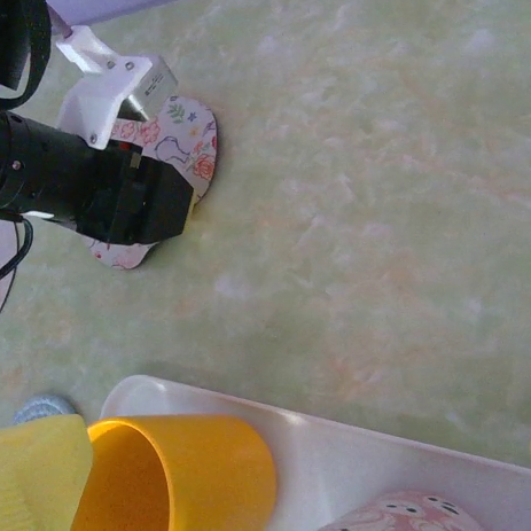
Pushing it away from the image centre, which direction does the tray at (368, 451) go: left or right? Right.
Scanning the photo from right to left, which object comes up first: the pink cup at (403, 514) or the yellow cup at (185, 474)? The pink cup.
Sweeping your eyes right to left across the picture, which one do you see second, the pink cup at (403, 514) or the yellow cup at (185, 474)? The yellow cup.
